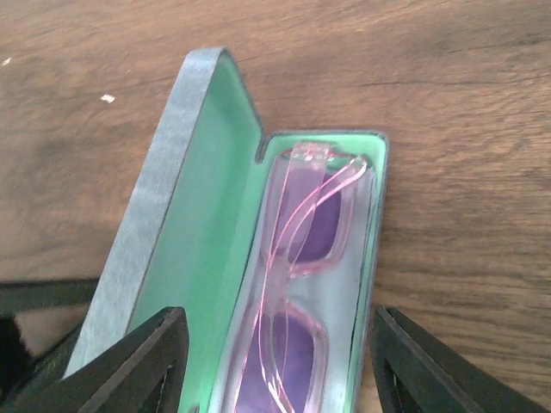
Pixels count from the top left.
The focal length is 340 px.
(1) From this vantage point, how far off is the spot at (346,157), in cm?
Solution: Somewhere near 17.1 cm.
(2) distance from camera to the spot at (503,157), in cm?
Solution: The spot at (503,157) sits about 16.0 cm away.
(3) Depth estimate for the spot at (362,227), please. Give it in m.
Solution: It's about 0.162 m away.
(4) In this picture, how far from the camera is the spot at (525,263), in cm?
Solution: I'd say 14.2 cm.
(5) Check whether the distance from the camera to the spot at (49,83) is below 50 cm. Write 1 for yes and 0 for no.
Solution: 1
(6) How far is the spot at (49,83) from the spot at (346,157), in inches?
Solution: ~12.0 in
